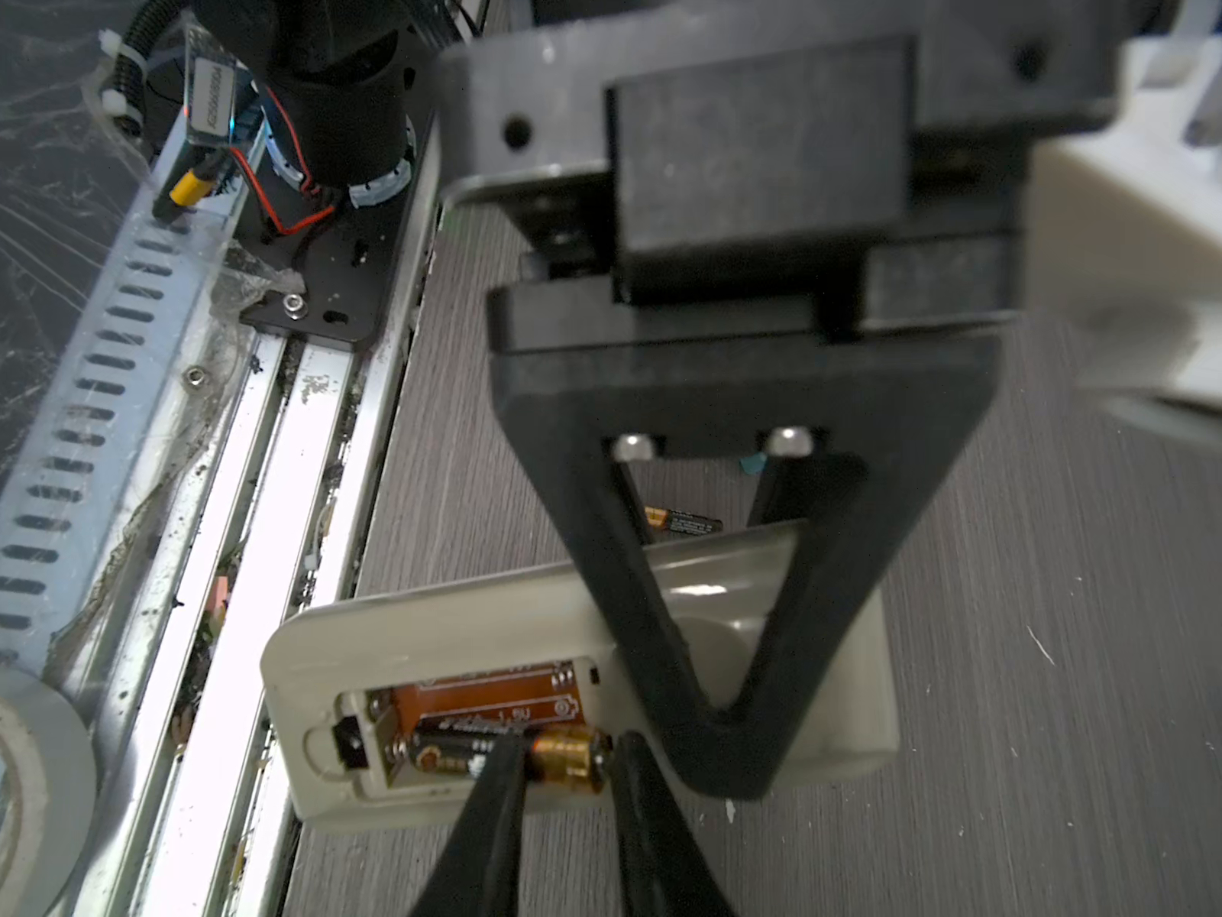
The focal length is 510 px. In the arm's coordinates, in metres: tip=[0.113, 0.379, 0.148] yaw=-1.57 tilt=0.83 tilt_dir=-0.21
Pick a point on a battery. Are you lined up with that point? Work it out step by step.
Battery: pixel (561, 769)
Going straight down, the gripper lands at: (563, 754)
Error right in the image ~ 0.000 m
Error up in the image ~ -0.003 m
Image right, in the arm's axes = (cos(yaw), sin(yaw)) = (cos(-1.57), sin(-1.57)) = (0.001, -1.000)
Image up, in the arm's axes = (-sin(yaw), cos(yaw)) = (1.000, 0.001)
Move = error right * image right + error up * image up = 0.000 * (0.001, -1.000) + (-0.003) * (1.000, 0.001) = (-0.003, 0.000) m
New position = tip + move = (0.113, 0.379) + (-0.003, 0.000) = (0.110, 0.379) m
Distance to move = sqrt((-0.003)**2 + 0.000**2) = 0.003 m
Lined up (within 0.02 m)? 0.003 < 0.02, so yes
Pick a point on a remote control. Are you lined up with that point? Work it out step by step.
Remote control: pixel (462, 628)
Going straight down, the gripper lands at: (563, 754)
Error right in the image ~ -0.020 m
Error up in the image ~ 0.021 m
Image right, in the arm's axes = (cos(yaw), sin(yaw)) = (cos(-1.57), sin(-1.57)) = (0.001, -1.000)
Image up, in the arm's axes = (-sin(yaw), cos(yaw)) = (1.000, 0.001)
Move = error right * image right + error up * image up = -0.020 * (0.001, -1.000) + 0.021 * (1.000, 0.001) = (0.021, 0.020) m
New position = tip + move = (0.113, 0.379) + (0.021, 0.020) = (0.134, 0.399) m
Distance to move = sqrt(0.021**2 + 0.020**2) = 0.029 m
Lined up (within 0.02 m)? 0.029 >= 0.02, so no
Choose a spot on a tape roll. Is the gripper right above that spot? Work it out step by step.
Tape roll: pixel (44, 742)
Going straight down, the gripper lands at: (563, 754)
Error right in the image ~ -0.145 m
Error up in the image ~ -0.007 m, ignoring height (the point only appears above the landing spot because of the viewpoint)
Image right, in the arm's axes = (cos(yaw), sin(yaw)) = (cos(-1.57), sin(-1.57)) = (0.001, -1.000)
Image up, in the arm's axes = (-sin(yaw), cos(yaw)) = (1.000, 0.001)
Move = error right * image right + error up * image up = -0.145 * (0.001, -1.000) + (-0.007) * (1.000, 0.001) = (-0.007, 0.145) m
New position = tip + move = (0.113, 0.379) + (-0.007, 0.145) = (0.106, 0.524) m
Distance to move = sqrt((-0.007)**2 + 0.145**2) = 0.145 m
Lined up (within 0.02 m)? 0.145 >= 0.02, so no
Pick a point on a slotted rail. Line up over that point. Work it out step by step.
Slotted rail: pixel (88, 413)
Going straight down, the gripper lands at: (563, 754)
Error right in the image ~ -0.173 m
Error up in the image ~ 0.107 m
Image right, in the arm's axes = (cos(yaw), sin(yaw)) = (cos(-1.57), sin(-1.57)) = (0.001, -1.000)
Image up, in the arm's axes = (-sin(yaw), cos(yaw)) = (1.000, 0.001)
Move = error right * image right + error up * image up = -0.173 * (0.001, -1.000) + 0.107 * (1.000, 0.001) = (0.107, 0.173) m
New position = tip + move = (0.113, 0.379) + (0.107, 0.173) = (0.220, 0.552) m
Distance to move = sqrt(0.107**2 + 0.173**2) = 0.203 m
Lined up already (within 0.02 m)? 0.203 >= 0.02, so no
